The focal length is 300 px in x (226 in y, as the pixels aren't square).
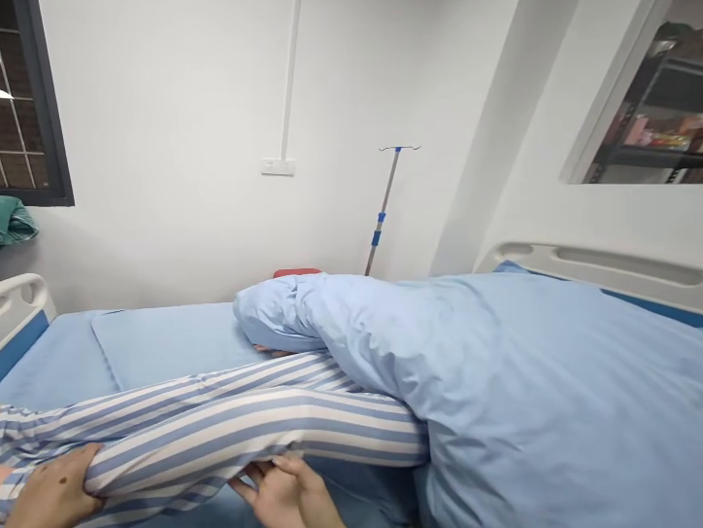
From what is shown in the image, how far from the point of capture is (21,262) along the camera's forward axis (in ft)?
3.32

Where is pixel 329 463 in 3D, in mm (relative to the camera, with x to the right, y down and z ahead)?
(-44, 466, 551)

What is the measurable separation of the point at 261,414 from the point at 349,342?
0.29 metres

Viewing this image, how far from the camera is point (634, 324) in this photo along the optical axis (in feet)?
2.32

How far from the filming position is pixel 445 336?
57.1cm

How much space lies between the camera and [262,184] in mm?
1508

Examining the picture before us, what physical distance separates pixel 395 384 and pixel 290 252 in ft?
4.30

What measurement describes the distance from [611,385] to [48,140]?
1861mm

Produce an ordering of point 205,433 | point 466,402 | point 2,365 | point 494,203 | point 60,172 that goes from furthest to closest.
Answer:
point 494,203
point 60,172
point 2,365
point 466,402
point 205,433

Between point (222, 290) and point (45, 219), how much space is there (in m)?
1.00

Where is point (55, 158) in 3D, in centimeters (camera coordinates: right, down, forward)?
(-125.3, -61.9, 97.5)

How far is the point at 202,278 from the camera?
1.55 meters

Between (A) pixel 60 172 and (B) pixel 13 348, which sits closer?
(B) pixel 13 348

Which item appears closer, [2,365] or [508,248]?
[2,365]

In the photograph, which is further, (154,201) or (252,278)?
(252,278)

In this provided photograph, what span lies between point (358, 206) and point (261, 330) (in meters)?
1.15

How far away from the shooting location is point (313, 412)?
38.5cm

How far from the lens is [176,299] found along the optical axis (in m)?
1.54

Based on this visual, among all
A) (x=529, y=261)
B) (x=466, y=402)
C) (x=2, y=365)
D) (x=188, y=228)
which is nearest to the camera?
(x=466, y=402)

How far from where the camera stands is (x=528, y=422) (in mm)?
458

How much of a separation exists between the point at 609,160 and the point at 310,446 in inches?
95.28

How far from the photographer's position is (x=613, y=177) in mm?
2297

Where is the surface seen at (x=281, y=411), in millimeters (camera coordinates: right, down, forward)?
(-85, 238, 363)
